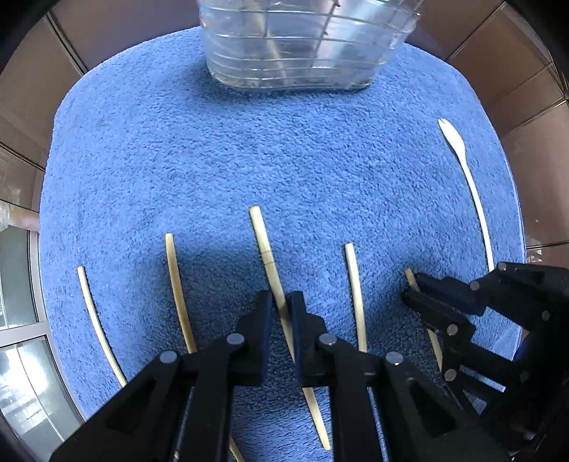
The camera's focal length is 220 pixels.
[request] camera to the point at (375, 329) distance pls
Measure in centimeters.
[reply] It's 12.5 cm away.
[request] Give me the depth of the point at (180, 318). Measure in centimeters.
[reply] About 11.1 cm.
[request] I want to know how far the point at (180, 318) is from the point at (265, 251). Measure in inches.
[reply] Estimated: 2.5 in.
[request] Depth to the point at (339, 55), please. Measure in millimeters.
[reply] Roughly 101 mm.
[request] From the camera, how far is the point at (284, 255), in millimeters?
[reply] It's about 123 mm away.
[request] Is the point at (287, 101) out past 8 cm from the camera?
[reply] yes
